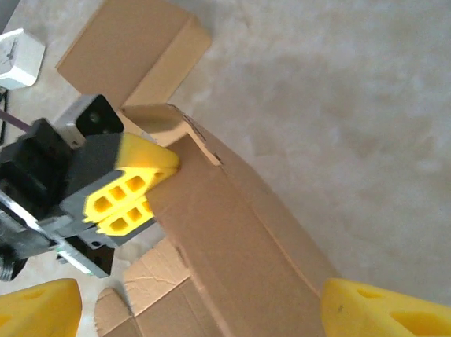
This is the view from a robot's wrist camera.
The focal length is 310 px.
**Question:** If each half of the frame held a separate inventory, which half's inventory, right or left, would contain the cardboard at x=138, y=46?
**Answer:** Left.

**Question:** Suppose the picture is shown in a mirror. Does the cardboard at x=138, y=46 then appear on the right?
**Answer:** Yes.

